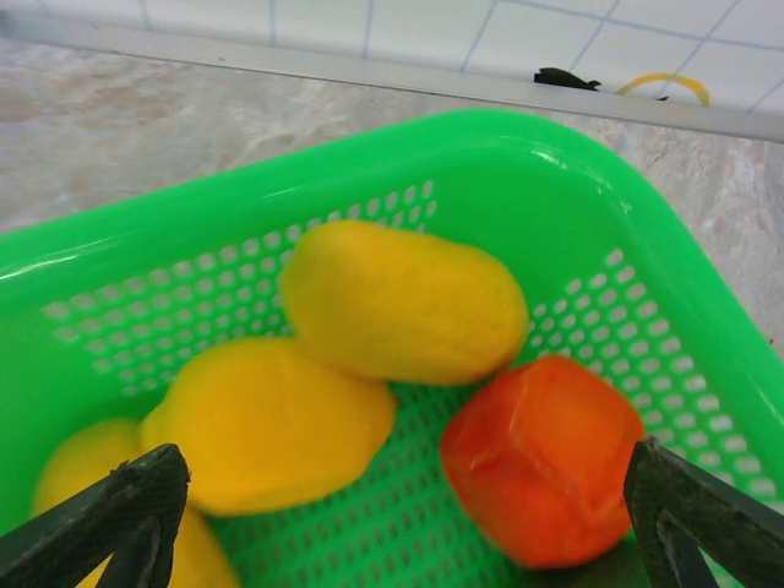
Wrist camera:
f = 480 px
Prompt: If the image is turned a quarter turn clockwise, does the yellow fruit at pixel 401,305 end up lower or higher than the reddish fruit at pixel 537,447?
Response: Higher

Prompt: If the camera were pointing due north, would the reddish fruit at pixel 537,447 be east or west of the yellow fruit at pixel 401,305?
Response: East

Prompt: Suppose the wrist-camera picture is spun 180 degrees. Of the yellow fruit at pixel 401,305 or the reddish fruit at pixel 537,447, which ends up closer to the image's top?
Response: The reddish fruit

